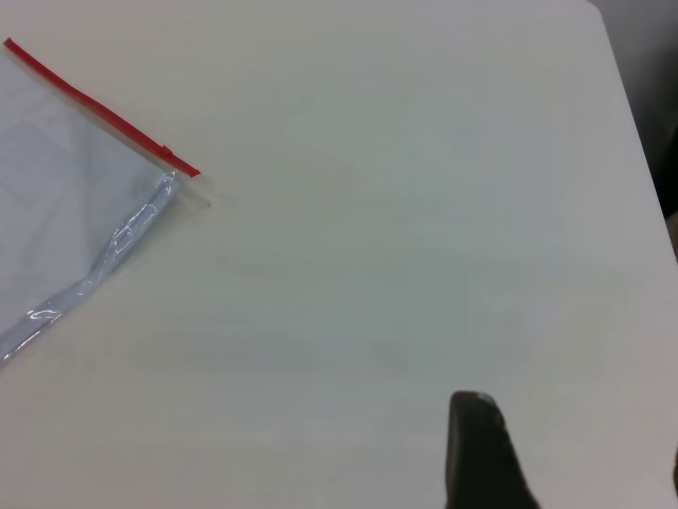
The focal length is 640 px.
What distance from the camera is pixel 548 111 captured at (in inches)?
21.74

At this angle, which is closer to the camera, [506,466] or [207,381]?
[506,466]

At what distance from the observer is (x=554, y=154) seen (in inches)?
20.78

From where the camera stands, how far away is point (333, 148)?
1.723ft

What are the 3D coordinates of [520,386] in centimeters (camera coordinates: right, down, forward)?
(12.2, 8.3, 42.4)

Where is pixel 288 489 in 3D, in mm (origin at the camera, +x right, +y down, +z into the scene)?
(-26, 136, 383)

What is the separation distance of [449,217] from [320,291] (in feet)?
0.386

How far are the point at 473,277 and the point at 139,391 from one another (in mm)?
241

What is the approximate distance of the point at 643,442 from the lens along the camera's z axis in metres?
0.409

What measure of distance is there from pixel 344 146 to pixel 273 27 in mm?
157

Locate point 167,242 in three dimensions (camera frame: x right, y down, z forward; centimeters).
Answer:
(-12.2, -1.3, 47.4)

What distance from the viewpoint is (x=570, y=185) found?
0.512 metres

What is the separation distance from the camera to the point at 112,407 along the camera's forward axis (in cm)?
40.7

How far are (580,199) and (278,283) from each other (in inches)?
9.62

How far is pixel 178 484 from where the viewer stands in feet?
1.257

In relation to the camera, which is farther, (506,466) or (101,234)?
(101,234)

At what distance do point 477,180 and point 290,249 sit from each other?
0.160 m

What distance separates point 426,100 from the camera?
0.556m

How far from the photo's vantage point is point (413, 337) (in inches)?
17.24

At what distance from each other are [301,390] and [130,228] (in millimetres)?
175
